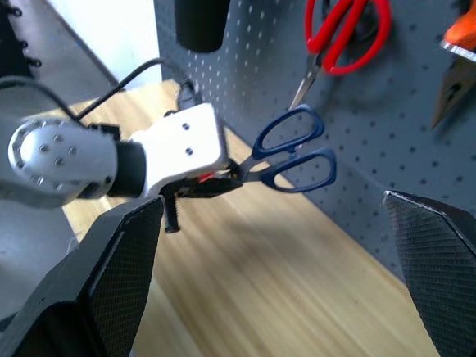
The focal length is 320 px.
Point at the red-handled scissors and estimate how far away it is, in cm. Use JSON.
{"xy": [352, 2], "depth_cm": 26.4}
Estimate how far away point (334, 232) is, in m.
0.435
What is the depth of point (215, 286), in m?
0.374
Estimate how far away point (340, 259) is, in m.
0.407
